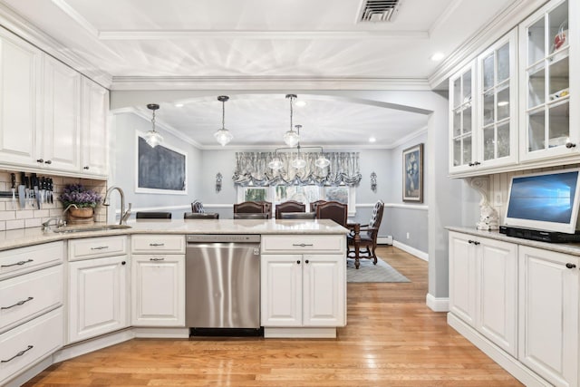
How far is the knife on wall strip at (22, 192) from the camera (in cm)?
241.0
